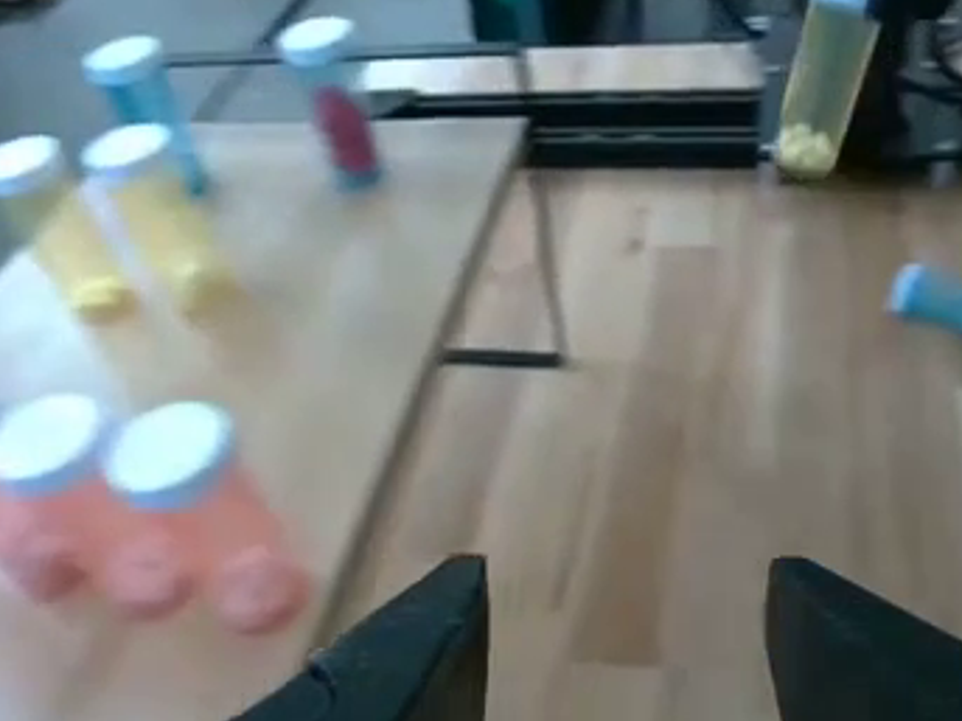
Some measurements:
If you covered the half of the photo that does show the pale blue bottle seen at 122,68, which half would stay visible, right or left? right
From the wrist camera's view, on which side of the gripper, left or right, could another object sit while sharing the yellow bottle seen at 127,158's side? left
